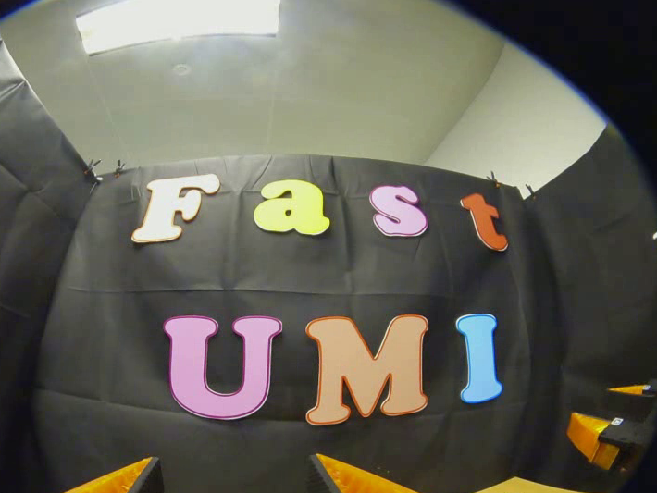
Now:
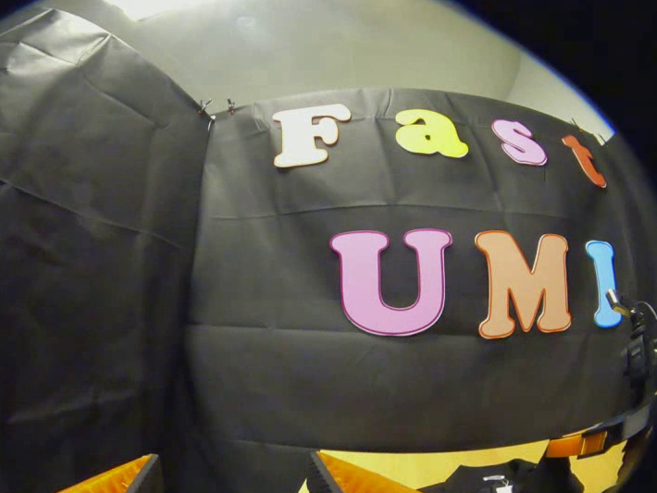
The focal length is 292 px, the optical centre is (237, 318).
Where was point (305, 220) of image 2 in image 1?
[146, 300]
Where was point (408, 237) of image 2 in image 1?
[237, 324]
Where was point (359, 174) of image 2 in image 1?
[205, 255]
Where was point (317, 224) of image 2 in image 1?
[156, 305]
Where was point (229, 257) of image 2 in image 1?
[72, 328]
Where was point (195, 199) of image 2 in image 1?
[55, 266]
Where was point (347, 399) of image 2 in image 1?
[166, 476]
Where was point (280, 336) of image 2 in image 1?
[104, 410]
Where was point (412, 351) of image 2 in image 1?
[236, 433]
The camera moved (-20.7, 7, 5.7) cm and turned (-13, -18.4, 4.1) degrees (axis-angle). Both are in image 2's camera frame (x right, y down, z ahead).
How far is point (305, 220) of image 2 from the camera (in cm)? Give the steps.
In image 1: (146, 300)
Lens distortion: too large to triangulate
Estimated depth ≈ 75.6 cm
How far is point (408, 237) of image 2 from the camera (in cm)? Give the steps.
In image 1: (237, 324)
Lens distortion: too large to triangulate
Estimated depth ≈ 62.1 cm
